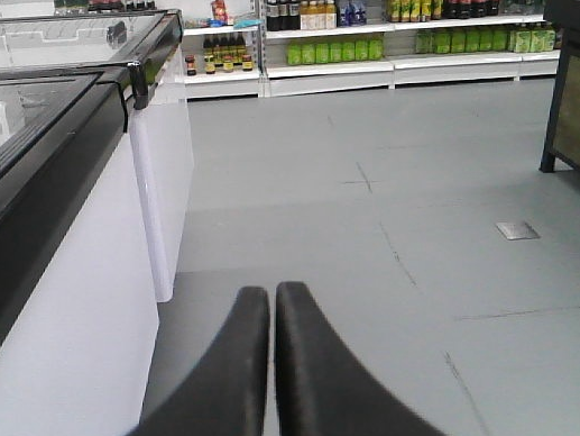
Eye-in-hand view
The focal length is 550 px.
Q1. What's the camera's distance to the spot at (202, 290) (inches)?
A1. 71.2in.

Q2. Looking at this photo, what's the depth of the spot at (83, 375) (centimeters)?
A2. 62.1cm.

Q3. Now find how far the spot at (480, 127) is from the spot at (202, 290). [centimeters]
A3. 201.8cm.

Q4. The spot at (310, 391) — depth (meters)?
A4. 0.082m.

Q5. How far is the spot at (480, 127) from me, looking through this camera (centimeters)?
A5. 311.8cm.

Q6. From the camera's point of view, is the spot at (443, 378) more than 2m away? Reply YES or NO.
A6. NO.

